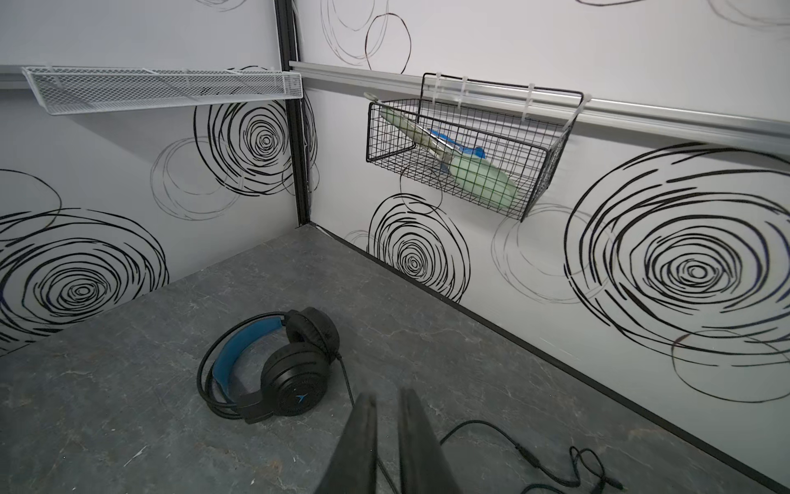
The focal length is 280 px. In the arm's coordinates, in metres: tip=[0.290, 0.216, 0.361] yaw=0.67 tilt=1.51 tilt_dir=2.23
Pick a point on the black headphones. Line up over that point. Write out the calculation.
Black headphones: pixel (291, 376)
Going straight down, the gripper lands: below the picture
Gap right in the picture ≈ -0.107 m
Gap up in the picture ≈ 0.190 m
Picture right, in the arm's axes = (cos(yaw), sin(yaw)) = (cos(0.67), sin(0.67)) = (0.784, 0.621)
Picture up, in the arm's axes = (-sin(yaw), cos(yaw)) = (-0.621, 0.784)
Move = gap right × picture right + gap up × picture up = -0.107 × (0.784, 0.621) + 0.190 × (-0.621, 0.784) = (-0.202, 0.083) m
New position = tip + move = (0.290, 0.216) + (-0.202, 0.083) = (0.088, 0.299) m
Length of the move = √((-0.202)² + 0.083²) = 0.218 m
Lined up to begin with (within 0.02 m)? 0.218 ≥ 0.02, so no
